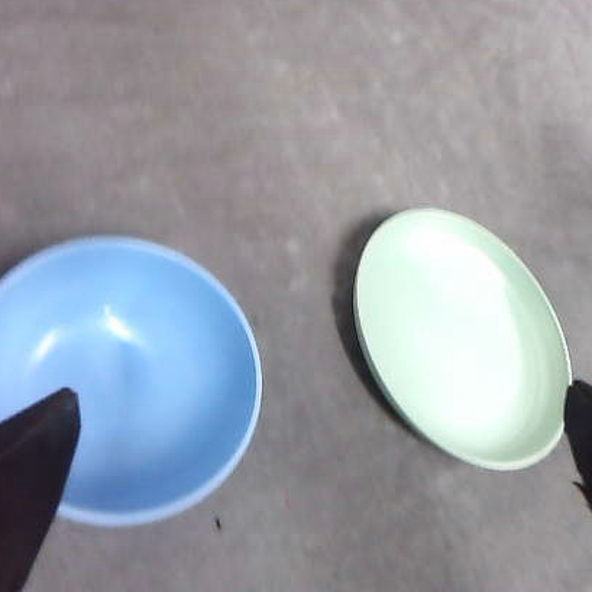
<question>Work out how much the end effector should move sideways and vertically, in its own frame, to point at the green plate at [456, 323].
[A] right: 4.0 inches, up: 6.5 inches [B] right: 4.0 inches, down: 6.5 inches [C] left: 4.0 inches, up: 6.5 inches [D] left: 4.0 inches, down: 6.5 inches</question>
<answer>[B]</answer>
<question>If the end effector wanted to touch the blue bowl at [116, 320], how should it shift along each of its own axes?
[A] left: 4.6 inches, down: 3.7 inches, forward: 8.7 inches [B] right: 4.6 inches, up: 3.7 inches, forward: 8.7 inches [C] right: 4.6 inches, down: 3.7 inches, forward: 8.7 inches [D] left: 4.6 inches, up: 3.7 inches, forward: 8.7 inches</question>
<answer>[A]</answer>
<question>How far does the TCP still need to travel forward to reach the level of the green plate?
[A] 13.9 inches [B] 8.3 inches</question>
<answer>[A]</answer>
